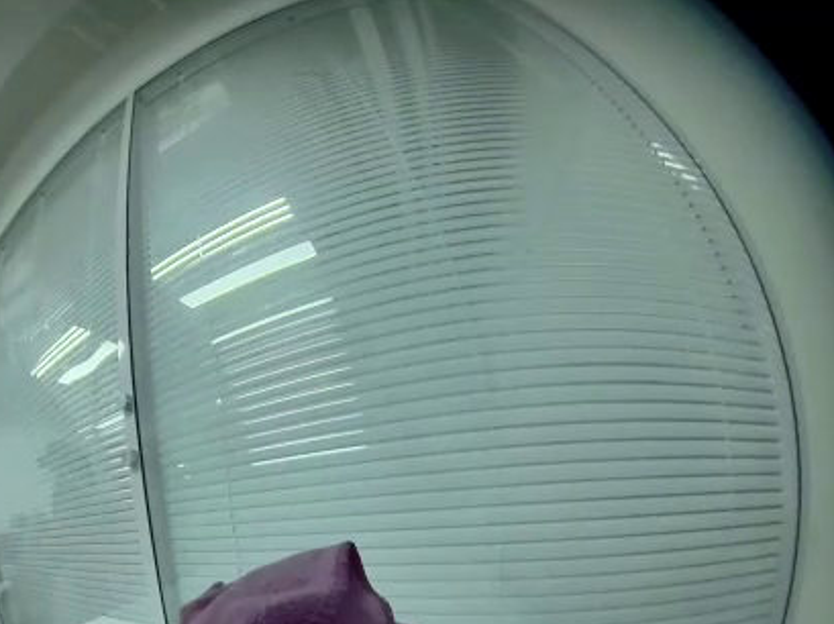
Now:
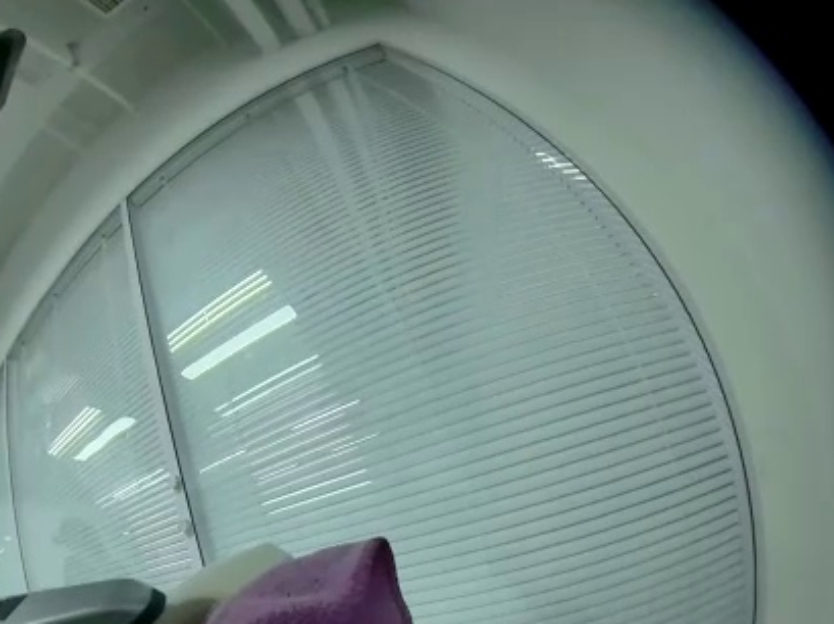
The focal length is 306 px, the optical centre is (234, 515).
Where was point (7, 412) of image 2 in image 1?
out of view
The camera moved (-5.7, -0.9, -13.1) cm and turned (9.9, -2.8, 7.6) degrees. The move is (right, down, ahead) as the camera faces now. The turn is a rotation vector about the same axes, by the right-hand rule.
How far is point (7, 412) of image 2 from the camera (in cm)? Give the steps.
Match in image 1: out of view, so can't triangulate
Depth ~ 139.7 cm
